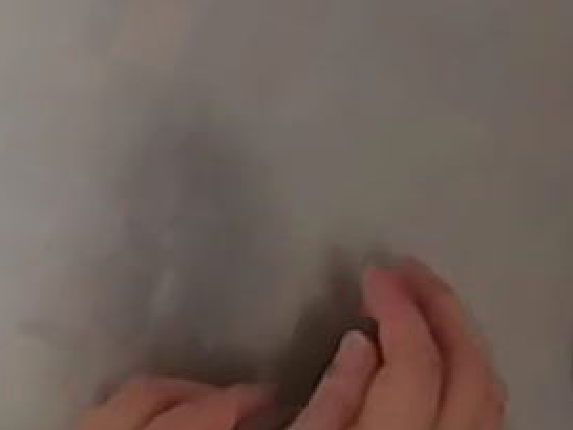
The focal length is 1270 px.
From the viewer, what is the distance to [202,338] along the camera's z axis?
1.551 ft

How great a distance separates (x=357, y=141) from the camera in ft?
1.58

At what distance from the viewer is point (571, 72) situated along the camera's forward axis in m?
0.49

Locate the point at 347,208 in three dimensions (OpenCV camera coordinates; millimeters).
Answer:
(23, -2, 483)

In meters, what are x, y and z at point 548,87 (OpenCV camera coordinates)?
(0.102, -0.050, 0.488)

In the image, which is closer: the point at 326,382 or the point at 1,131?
the point at 326,382

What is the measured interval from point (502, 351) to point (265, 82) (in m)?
0.14

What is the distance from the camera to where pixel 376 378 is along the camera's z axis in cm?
40.9

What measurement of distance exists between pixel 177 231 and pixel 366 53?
3.86 inches

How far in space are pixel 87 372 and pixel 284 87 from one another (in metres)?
0.13

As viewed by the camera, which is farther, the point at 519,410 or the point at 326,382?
the point at 519,410

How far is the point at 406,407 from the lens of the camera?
1.336 feet

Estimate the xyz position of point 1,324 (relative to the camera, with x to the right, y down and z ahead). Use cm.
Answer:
(-10.3, 3.9, 47.1)

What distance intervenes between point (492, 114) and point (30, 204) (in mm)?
177

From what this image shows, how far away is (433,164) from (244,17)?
91 millimetres

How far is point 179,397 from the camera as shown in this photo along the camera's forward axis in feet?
1.38

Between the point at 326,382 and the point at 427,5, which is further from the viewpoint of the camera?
the point at 427,5

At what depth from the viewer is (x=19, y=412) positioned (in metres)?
0.47

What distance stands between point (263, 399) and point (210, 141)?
0.10 m

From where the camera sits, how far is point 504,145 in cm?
48.9

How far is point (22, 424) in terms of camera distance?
473 mm
